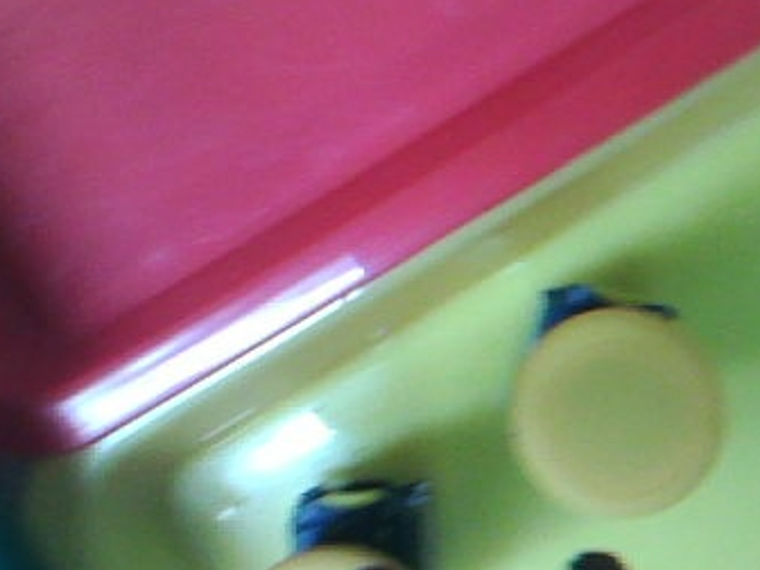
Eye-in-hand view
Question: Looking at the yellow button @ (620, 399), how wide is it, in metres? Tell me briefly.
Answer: The width of the yellow button @ (620, 399) is 0.037 metres.

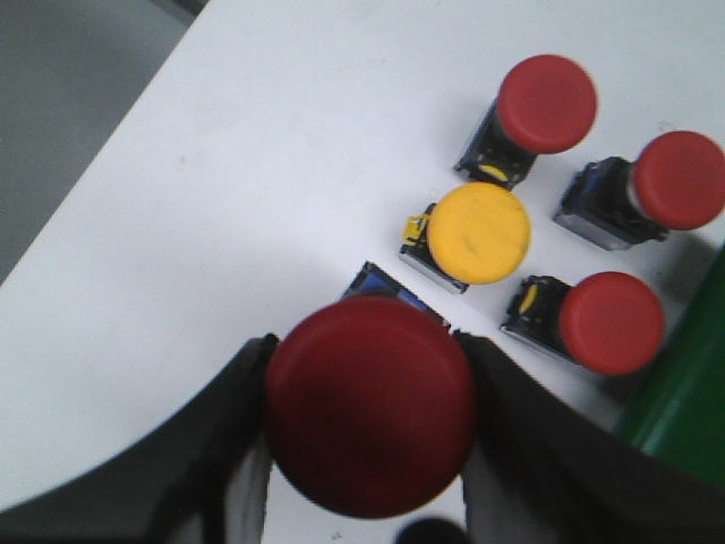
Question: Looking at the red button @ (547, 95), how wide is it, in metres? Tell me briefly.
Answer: The width of the red button @ (547, 95) is 0.038 metres.

